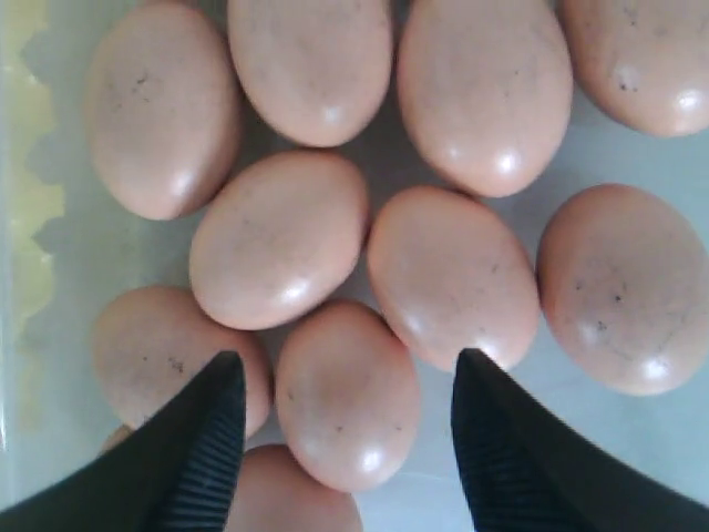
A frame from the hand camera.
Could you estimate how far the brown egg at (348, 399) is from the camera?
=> 6in
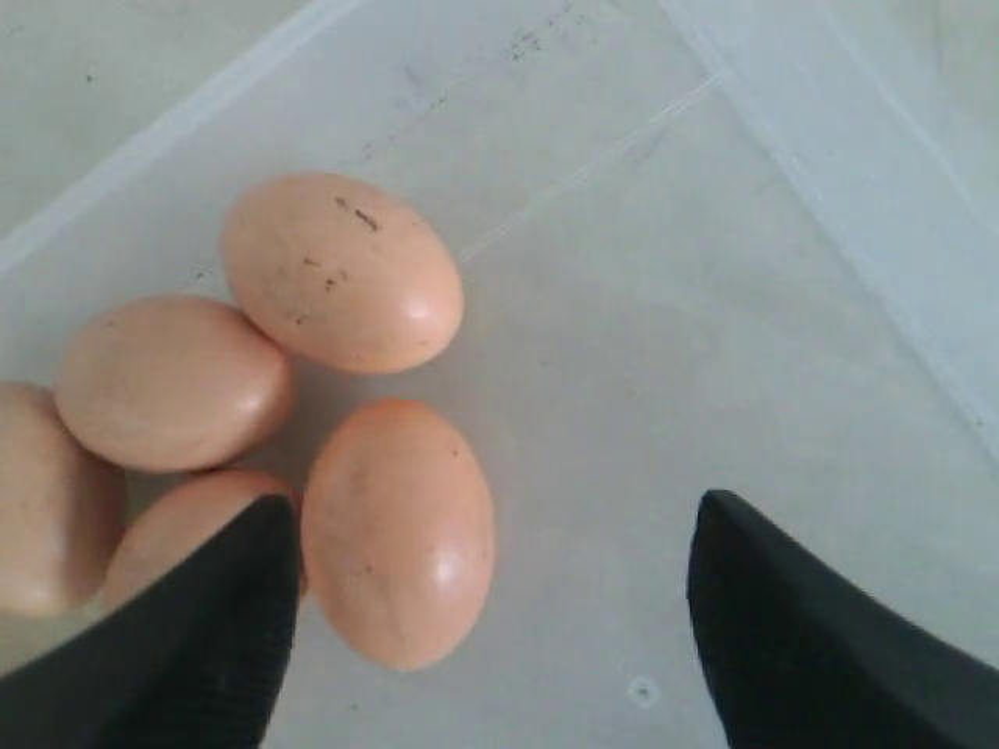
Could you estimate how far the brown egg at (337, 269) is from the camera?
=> 6in
